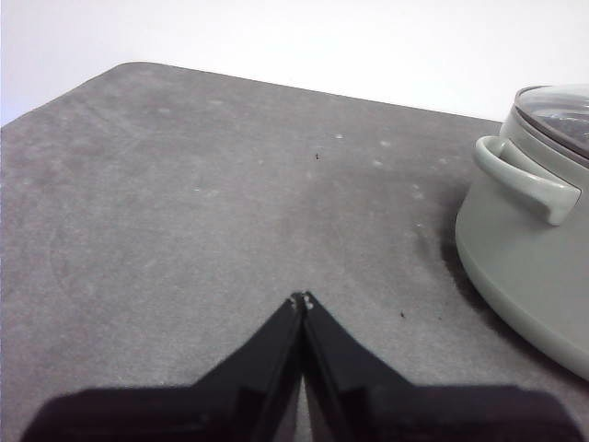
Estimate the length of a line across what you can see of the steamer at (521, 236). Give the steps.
Actual span ≈ 18.8 cm
Edge pixels: (521, 89), (521, 335)
Apparent span = 335 - 89 = 246 px
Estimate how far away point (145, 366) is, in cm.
23.9
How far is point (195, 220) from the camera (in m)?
0.364
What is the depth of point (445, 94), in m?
0.755
